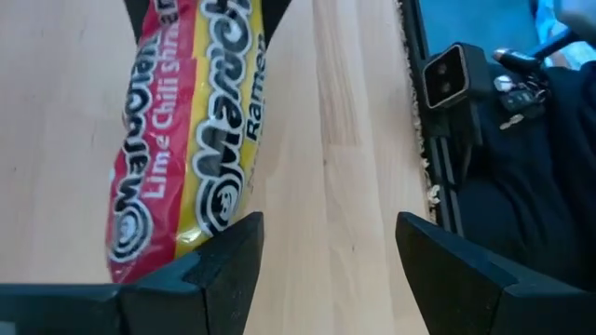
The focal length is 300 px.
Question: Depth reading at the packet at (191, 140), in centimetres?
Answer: About 8.7 centimeters

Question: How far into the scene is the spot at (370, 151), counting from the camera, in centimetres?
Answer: About 26.4 centimeters

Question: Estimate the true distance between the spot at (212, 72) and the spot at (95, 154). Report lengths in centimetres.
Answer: About 15.4 centimeters

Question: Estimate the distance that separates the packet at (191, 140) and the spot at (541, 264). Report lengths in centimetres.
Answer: About 51.1 centimeters

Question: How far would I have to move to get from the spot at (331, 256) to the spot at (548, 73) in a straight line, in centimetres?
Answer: About 54.3 centimeters

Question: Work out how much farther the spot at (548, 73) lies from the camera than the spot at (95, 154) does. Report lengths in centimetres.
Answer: About 31.3 centimeters

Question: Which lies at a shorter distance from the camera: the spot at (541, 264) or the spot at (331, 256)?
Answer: The spot at (331, 256)

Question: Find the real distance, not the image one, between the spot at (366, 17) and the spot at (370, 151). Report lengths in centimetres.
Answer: About 14.8 centimeters

